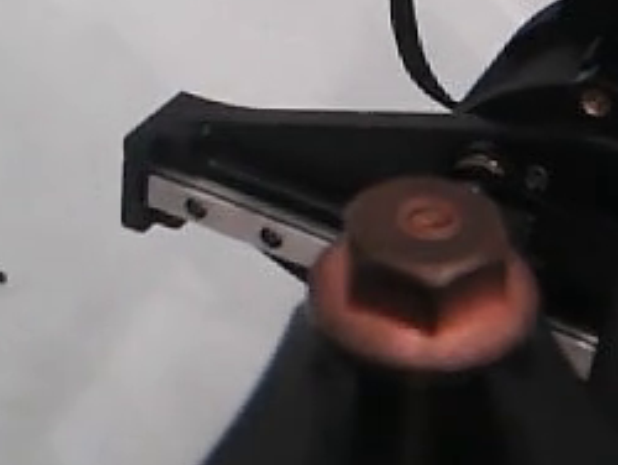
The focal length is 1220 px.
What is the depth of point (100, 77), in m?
0.39
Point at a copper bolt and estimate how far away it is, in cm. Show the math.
Pixel: (423, 290)
Endpoints: (312, 275), (532, 275)
Size in pixels = 532 - 312 = 220 px
Physical size ≈ 1.9 cm
Depth = focal length · physical size / size in pixels = 1220 · 1.9 / 220 = 10.5 cm
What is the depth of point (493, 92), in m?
0.18
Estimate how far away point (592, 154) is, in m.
0.16
